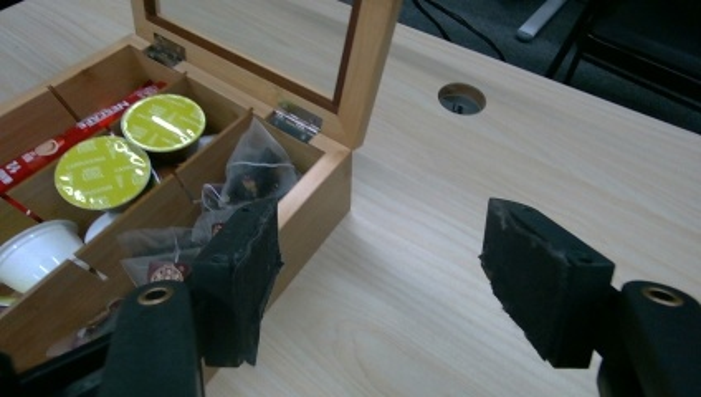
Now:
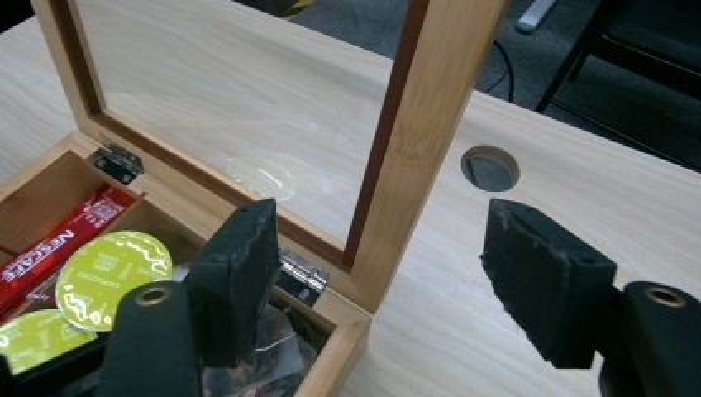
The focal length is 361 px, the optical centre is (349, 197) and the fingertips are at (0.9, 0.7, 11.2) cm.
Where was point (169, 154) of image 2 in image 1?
[208, 43]
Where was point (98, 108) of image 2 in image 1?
[154, 11]
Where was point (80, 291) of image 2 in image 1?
[139, 125]
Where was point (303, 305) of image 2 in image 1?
[301, 143]
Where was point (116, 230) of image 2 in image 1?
[164, 93]
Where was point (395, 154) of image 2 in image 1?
out of view
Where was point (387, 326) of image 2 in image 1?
[367, 199]
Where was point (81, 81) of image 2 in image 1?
out of view
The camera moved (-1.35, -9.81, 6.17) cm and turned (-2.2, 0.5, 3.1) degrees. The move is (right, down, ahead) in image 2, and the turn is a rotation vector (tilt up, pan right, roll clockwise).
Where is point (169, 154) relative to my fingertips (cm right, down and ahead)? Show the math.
Same point in image 1: (208, 43)
Lens distortion: small
Without the rotation = (208, 43) rotated by (2.2, -0.5, -3.1) degrees = (193, 34)
Disparity in y = 34 − 154 = -120 px
Pixels from centre = 34 − 197 = -163 px
Depth = (focal length × move down − pixels from centre × move ahead) ÷ disparity = (361 × (-9.81) − (-163) × 6.17) ÷ (-120) = (-3541.41 − (-1005.71)) ÷ (-120) = -2535.7 ÷ (-120) = 21.1 cm
Right of the camera = (x − centre x) × depth ÷ focal length = (169 − 349) × 21.1 ÷ 361 = -10.5 cm
Down from the camera = (y − centre y) × depth ÷ focal length = (154 − 197) × 21.1 ÷ 361 = -2.5 cm
From the fingertips = (right, down, depth) − fingertips = (-10.5, -2.5, 21.1) − (0.9, 0.7, 11.2) = (-11.4, -3.2, 9.9) cm
Between the fingers? no
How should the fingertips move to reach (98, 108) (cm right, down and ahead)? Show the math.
Same point in image 1: (154, 11)
Lens distortion: small
Without the rotation = (154, 11) rotated by (2.2, -0.5, -3.1) degrees = (135, 3)
Disparity in y = 3 − 108 = -105 px
Pixels from centre = 3 − 197 = -194 px
Depth = (focal length × move down − pixels from centre × move ahead) ÷ disparity = (361 × (-9.81) − (-194) × 6.17) ÷ (-105) = (-3541.41 − (-1196.98)) ÷ (-105) = -2344.43 ÷ (-105) = 22.3 cm
Right of the camera ≈ -15.7 cm
Down from the camera ≈ -5.6 cm
From the fingertips = (right, down, depth) − fingertips = (-15.7, -5.6, 22.3) − (0.9, 0.7, 11.2) = (-16.6, -6.3, 11.1) cm
Between the fingers? no
